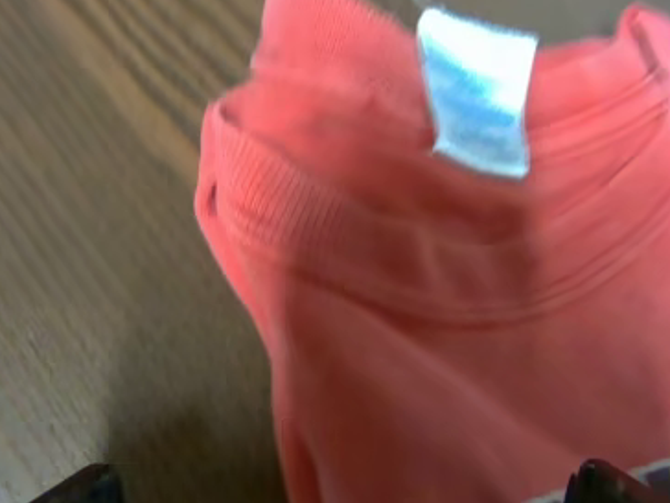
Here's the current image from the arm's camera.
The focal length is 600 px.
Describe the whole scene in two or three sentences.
A coral-red garment with a ribbed neckline and a pale label lies on a brown wood-grain surface. Two dark gripper tips show at the bottom edge of the photo, and a shadow falls across part of the fabric and the surface.

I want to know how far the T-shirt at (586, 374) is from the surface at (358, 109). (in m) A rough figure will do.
0.08 m

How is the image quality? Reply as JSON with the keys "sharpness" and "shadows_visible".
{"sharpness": "blurry", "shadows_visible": true}

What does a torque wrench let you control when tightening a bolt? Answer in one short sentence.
It lets you control how much turning force is applied to the bolt.

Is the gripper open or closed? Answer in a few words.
Open, with its tips wide apart.

